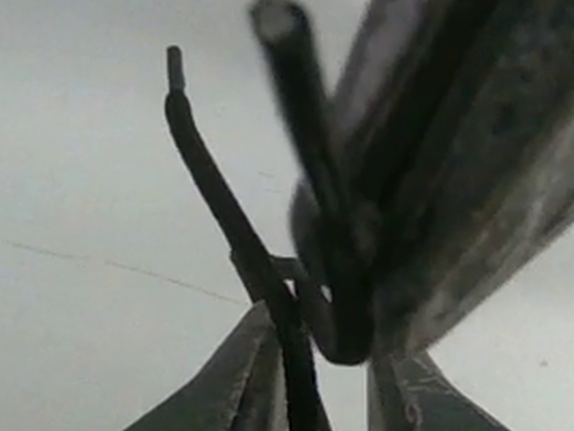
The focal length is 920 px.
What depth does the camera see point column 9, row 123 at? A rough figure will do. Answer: roughly 0.44 m
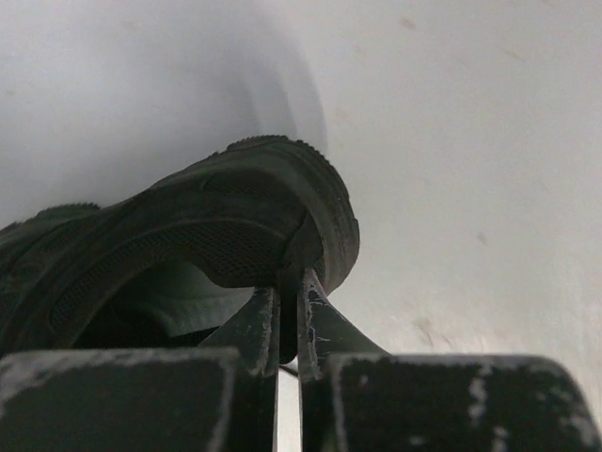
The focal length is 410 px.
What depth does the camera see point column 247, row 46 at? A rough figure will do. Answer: roughly 0.21 m
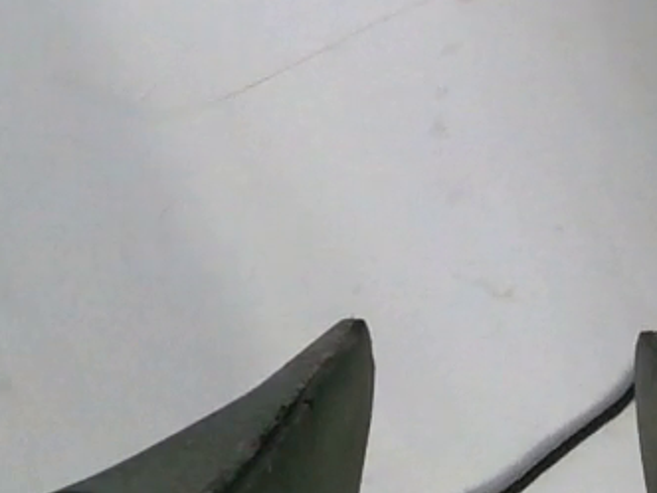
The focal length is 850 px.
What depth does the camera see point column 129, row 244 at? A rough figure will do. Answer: roughly 0.31 m
